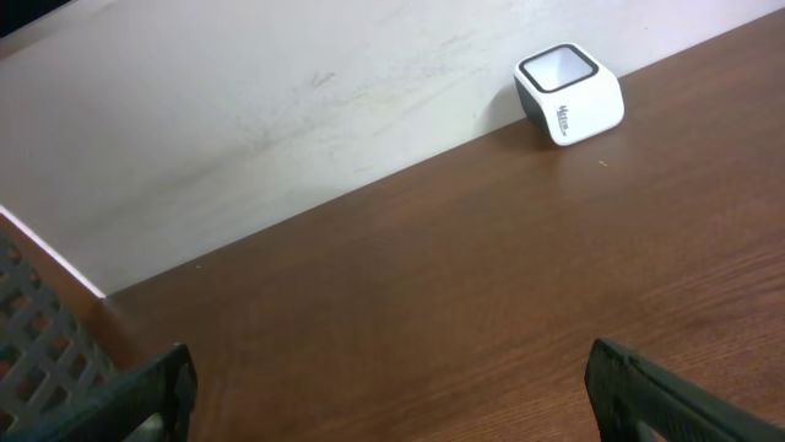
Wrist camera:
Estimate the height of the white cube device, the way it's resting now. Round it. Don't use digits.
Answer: Nine centimetres
